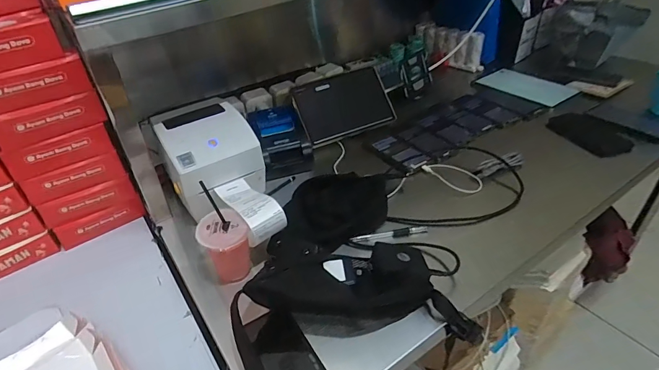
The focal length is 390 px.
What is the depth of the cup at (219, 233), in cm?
64.6
